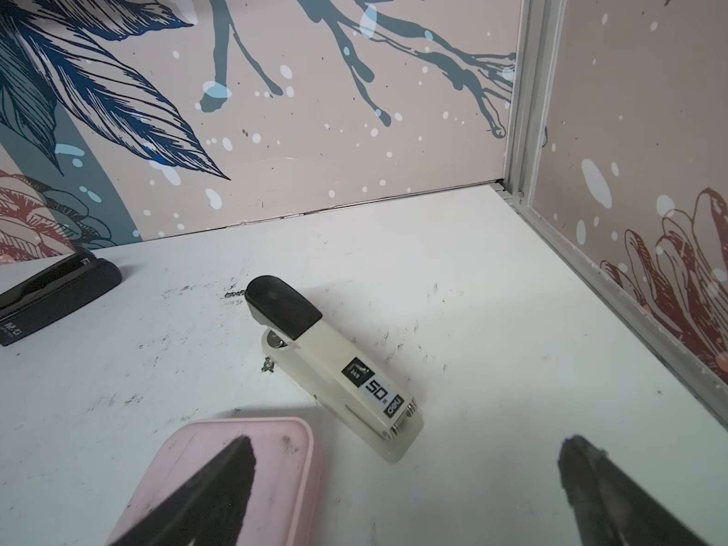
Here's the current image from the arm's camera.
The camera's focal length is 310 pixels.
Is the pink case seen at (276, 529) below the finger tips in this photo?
Yes.
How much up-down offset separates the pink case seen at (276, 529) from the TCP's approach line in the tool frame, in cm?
Down: 7.5 centimetres.
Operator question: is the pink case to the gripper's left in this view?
Yes.
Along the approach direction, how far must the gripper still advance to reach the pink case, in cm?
1.7 centimetres.
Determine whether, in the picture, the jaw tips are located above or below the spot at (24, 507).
Above.
